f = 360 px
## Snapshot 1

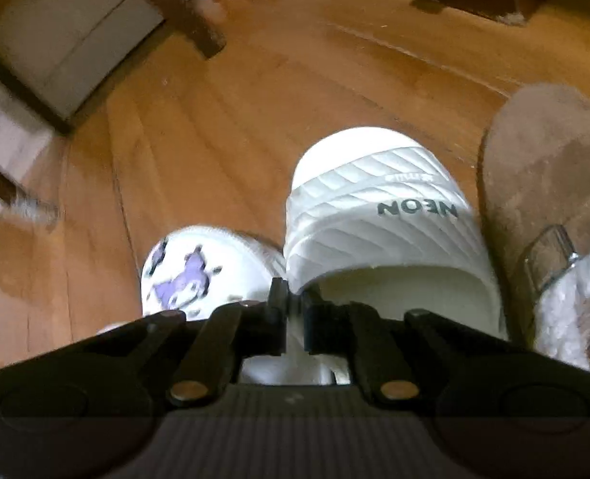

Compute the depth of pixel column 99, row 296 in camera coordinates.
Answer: 354mm
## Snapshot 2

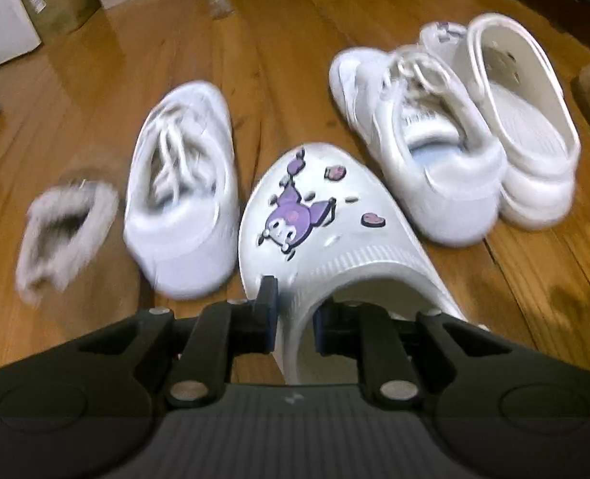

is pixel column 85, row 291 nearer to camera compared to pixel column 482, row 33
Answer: yep
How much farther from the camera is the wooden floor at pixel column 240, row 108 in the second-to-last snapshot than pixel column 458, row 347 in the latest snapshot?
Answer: 299mm
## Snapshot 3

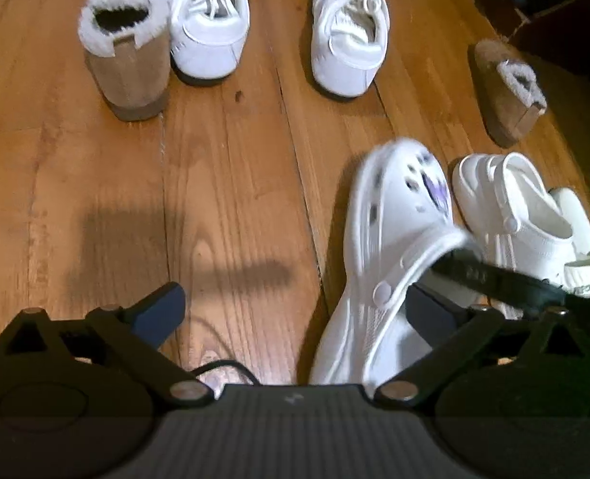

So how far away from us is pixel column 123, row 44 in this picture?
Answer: 250mm
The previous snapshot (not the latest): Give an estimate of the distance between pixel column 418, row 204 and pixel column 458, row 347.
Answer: 166mm
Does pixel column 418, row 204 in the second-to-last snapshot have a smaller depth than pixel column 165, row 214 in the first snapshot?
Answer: yep
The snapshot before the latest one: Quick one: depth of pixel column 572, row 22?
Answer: 400mm
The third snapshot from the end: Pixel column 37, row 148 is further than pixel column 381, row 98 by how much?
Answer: 525mm
